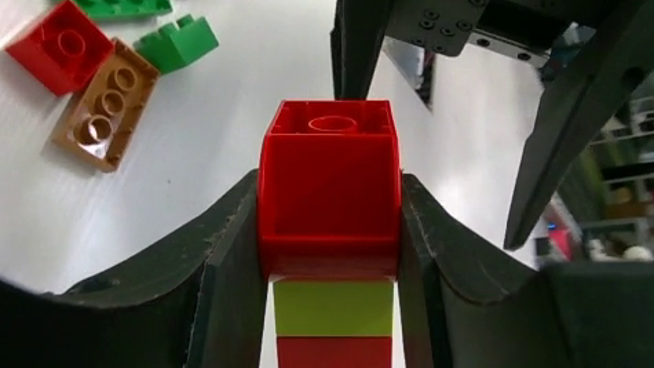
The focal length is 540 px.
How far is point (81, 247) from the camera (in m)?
0.254
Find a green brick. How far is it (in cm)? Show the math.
Pixel: (332, 309)
Opposite edges: (276, 308), (391, 308)
Size in the image = 391 − 276 = 115 px
Real size ≈ 3.0 cm
Distance = focal length × real size ÷ size in the image = 540 × 3.0 ÷ 115 = 14.1 cm
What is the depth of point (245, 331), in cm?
11.1
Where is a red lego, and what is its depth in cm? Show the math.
Pixel: (64, 48)
Opposite edges: (36, 76), (91, 21)
Size in the image = √((91 − 36)² + (76 − 21)²) = 78 px
Real size ≈ 3.6 cm
Distance = focal length × real size ÷ size in the image = 540 × 3.6 ÷ 78 = 24.9 cm
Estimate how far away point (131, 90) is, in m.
0.282
